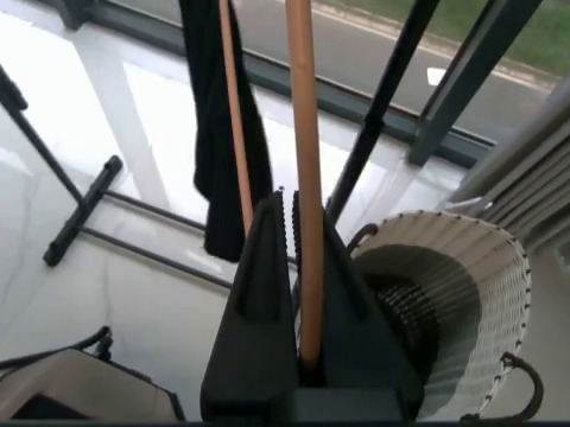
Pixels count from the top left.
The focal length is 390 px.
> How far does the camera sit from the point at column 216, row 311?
1103 mm
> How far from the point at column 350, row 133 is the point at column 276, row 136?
284 mm
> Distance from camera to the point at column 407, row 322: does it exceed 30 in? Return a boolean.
True
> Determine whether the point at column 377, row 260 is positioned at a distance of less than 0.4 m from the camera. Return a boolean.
False
